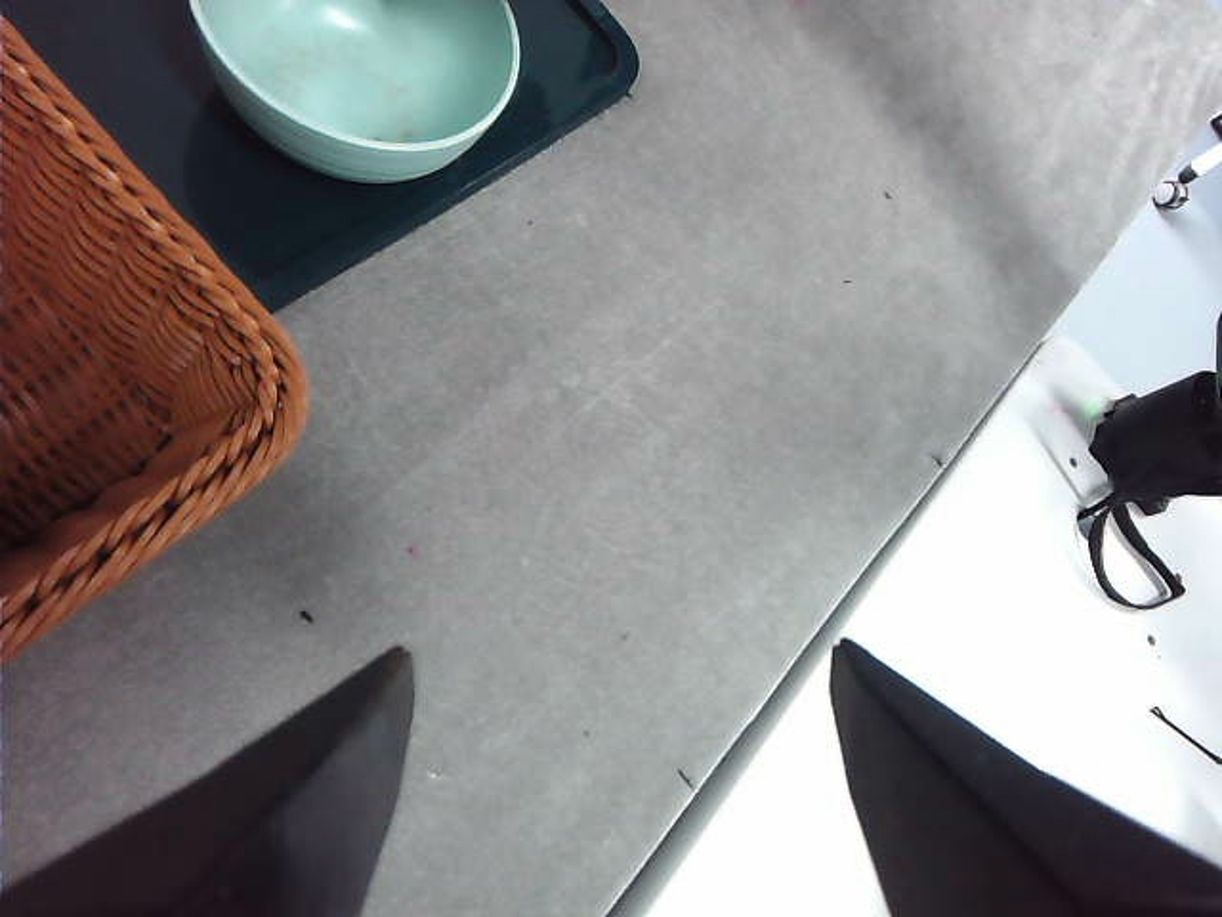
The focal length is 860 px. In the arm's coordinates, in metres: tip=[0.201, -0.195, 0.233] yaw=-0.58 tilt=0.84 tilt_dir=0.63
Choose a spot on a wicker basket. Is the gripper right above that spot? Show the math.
Wicker basket: pixel (155, 386)
Spot straight below the gripper: (411, 772)
Offset right in the image ≈ -0.099 m
Offset up in the image ≈ 0.119 m
Image right, in the arm's axes = (cos(yaw), sin(yaw)) = (cos(-0.58), sin(-0.58)) = (0.836, -0.548)
Image up, in the arm's axes = (-sin(yaw), cos(yaw)) = (0.548, 0.836)
Move = offset right × image right + offset up × image up = -0.099 × (0.836, -0.548) + 0.119 × (0.548, 0.836) = (-0.018, 0.154) m
New position = tip + move = (0.201, -0.195) + (-0.018, 0.154) = (0.183, -0.041) m
Distance to move = √((-0.018)² + 0.154²) = 0.155 m
Lined up (within 0.02 m)? 0.155 ≥ 0.02, so no
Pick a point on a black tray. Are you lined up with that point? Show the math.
Black tray: pixel (287, 224)
Spot straight below the gripper: (411, 772)
Offset right in the image ≈ -0.070 m
Offset up in the image ≈ 0.203 m
Image right, in the arm's axes = (cos(yaw), sin(yaw)) = (cos(-0.58), sin(-0.58)) = (0.836, -0.548)
Image up, in the arm's axes = (-sin(yaw), cos(yaw)) = (0.548, 0.836)
Move = offset right × image right + offset up × image up = -0.070 × (0.836, -0.548) + 0.203 × (0.548, 0.836) = (0.053, 0.208) m
New position = tip + move = (0.201, -0.195) + (0.053, 0.208) = (0.254, 0.013) m
Distance to move = √(0.053² + 0.208²) = 0.215 m
Lined up (within 0.02 m)? 0.215 ≥ 0.02, so no
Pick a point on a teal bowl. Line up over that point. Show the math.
Teal bowl: pixel (375, 90)
Spot straight below the gripper: (411, 772)
Offset right in the image ≈ -0.044 m
Offset up in the image ≈ 0.279 m
Image right, in the arm's axes = (cos(yaw), sin(yaw)) = (cos(-0.58), sin(-0.58)) = (0.836, -0.548)
Image up, in the arm's axes = (-sin(yaw), cos(yaw)) = (0.548, 0.836)
Move = offset right × image right + offset up × image up = -0.044 × (0.836, -0.548) + 0.279 × (0.548, 0.836) = (0.116, 0.257) m
New position = tip + move = (0.201, -0.195) + (0.116, 0.257) = (0.317, 0.062) m
Distance to move = √(0.116² + 0.257²) = 0.282 m
Lined up already (within 0.02 m)? 0.282 ≥ 0.02, so no
